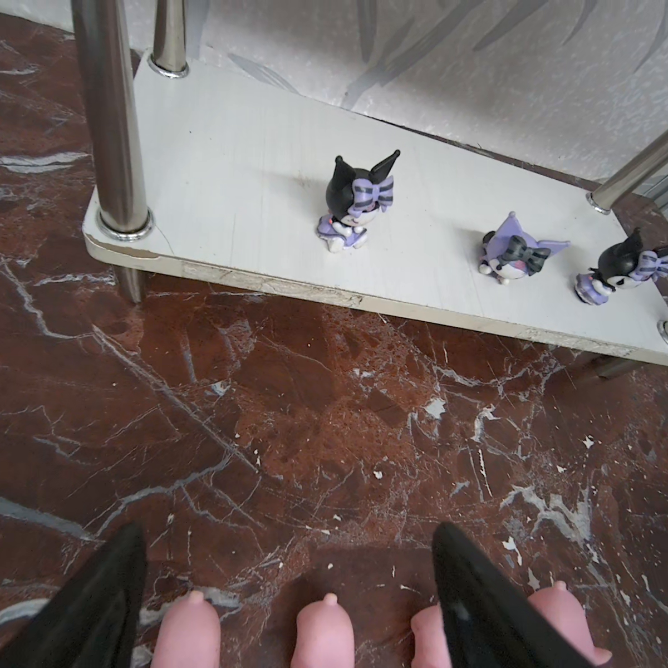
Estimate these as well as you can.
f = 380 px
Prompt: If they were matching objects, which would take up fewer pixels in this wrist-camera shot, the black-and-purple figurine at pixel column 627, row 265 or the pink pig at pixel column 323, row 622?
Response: the black-and-purple figurine

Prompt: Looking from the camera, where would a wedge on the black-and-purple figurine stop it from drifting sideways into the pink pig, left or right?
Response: left

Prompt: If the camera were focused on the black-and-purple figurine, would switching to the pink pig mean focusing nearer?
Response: yes

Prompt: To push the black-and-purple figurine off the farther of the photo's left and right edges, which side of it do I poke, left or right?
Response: right

